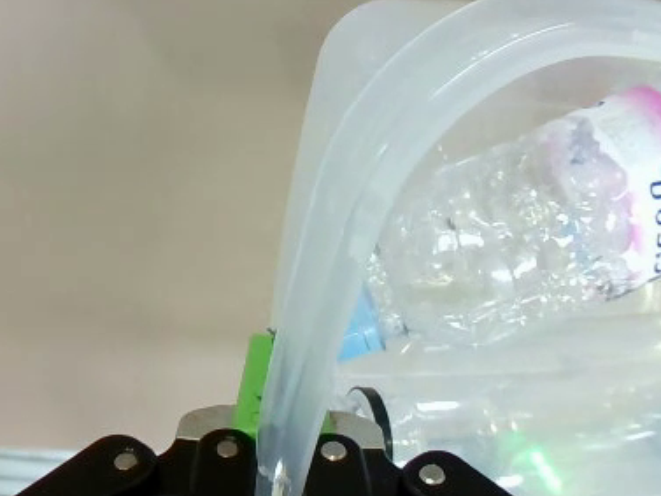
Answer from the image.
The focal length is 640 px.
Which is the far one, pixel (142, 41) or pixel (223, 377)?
pixel (223, 377)
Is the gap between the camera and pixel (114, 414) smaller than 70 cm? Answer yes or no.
yes
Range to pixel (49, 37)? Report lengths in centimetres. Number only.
28.4
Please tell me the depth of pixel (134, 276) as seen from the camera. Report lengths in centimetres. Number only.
35.1
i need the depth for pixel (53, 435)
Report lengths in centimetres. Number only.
38.2
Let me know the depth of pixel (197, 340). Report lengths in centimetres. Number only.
38.2
